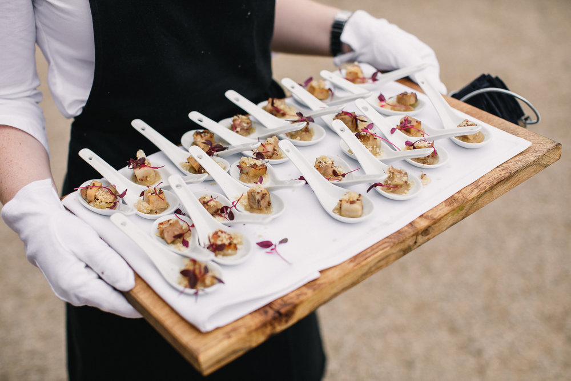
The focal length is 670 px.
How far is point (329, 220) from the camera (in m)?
0.659
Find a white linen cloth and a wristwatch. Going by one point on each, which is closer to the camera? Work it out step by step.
White linen cloth: at (306, 226), depth ≈ 65.4 cm
Wristwatch: at (338, 31), depth ≈ 94.2 cm
Comparison: 65.4 < 94.2
Closer: white linen cloth
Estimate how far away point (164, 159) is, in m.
0.753
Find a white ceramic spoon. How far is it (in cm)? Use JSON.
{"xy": [162, 255], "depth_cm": 62.1}
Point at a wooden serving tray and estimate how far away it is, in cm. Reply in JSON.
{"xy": [348, 272], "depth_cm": 61.2}
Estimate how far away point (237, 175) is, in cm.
71.6
